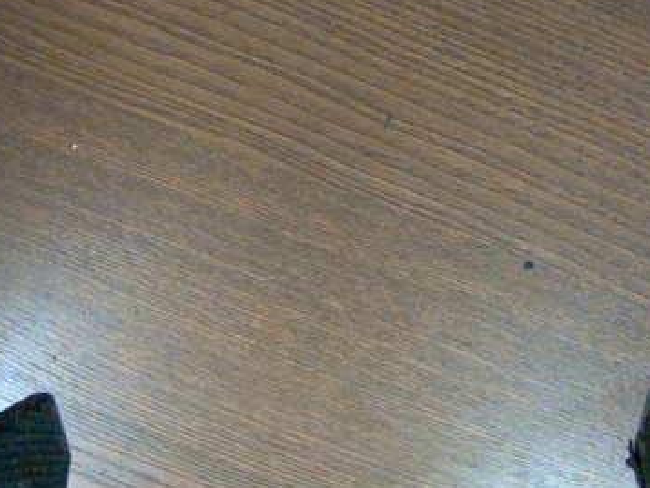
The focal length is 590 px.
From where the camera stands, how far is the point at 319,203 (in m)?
0.225

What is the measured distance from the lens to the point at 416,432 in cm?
24.3

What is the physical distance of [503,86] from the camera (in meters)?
0.207

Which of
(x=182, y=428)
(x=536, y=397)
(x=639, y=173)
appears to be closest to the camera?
(x=639, y=173)

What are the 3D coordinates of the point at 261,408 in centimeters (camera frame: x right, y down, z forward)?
(-2.6, 6.8, 24.9)

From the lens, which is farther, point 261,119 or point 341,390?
point 341,390

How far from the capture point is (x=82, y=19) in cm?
21.9

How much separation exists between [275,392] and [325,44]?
0.139 metres

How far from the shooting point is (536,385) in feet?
0.762

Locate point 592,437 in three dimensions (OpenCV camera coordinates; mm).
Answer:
(108, 78, 235)

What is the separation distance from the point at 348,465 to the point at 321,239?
0.319ft

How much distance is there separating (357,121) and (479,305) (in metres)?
0.084

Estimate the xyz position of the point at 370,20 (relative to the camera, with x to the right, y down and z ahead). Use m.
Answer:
(0.016, -0.080, 0.207)

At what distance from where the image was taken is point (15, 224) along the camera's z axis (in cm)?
24.2

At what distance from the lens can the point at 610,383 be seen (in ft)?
0.749

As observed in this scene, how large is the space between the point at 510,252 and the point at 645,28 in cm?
9.2

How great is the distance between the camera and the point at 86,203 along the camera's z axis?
9.31 inches

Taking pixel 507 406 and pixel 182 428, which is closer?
pixel 507 406

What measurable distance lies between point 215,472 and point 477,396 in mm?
116

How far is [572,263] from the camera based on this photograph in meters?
0.219

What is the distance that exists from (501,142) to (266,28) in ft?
0.312

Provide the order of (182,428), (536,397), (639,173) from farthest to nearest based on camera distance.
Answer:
(182,428), (536,397), (639,173)
